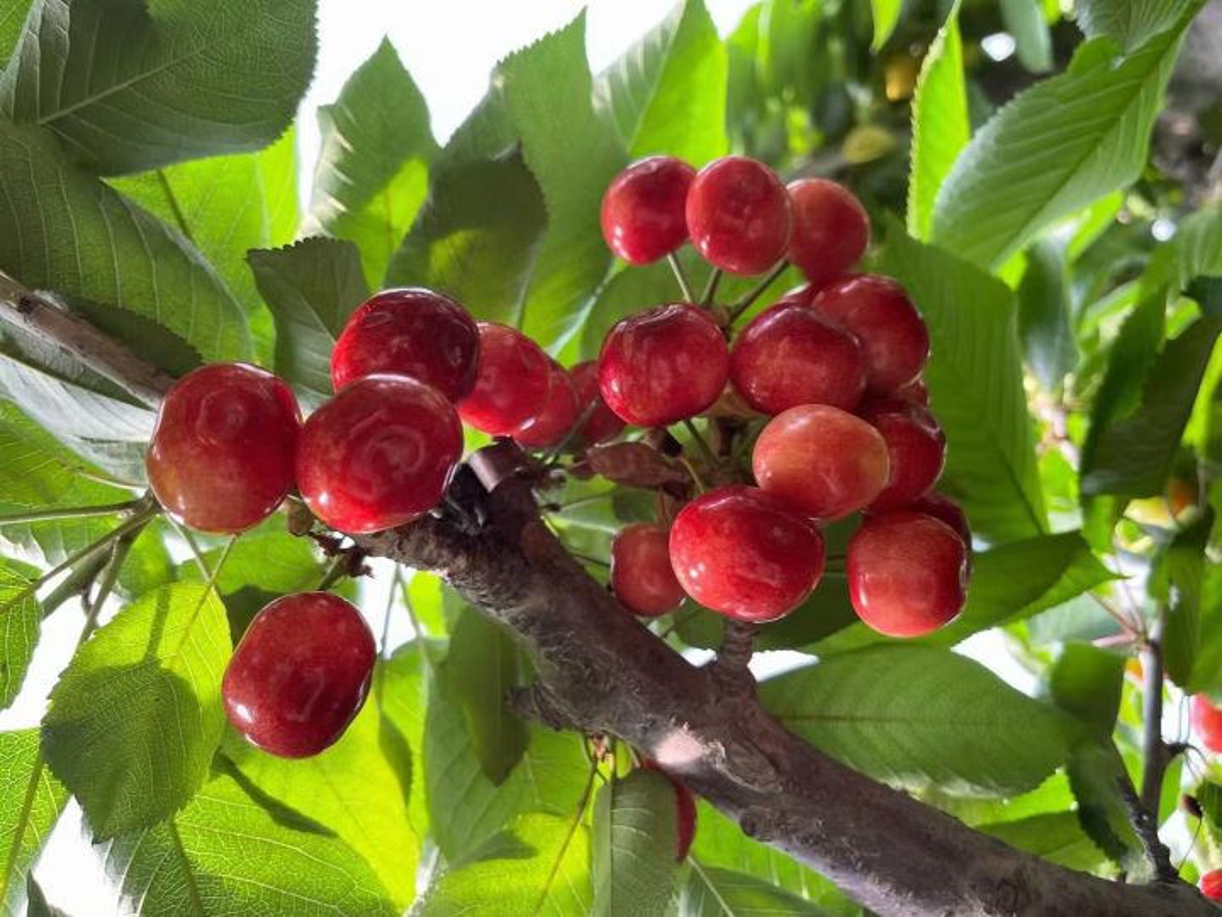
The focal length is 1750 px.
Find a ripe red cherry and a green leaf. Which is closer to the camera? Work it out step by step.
Ripe red cherry: pixel (224, 447), depth ≈ 23.3 cm
Green leaf: pixel (920, 720), depth ≈ 33.0 cm
Compare the depths: 23.3 < 33.0
Closer to the camera: ripe red cherry
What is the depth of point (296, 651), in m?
0.25
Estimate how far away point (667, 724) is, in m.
0.28
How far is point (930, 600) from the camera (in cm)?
26.5
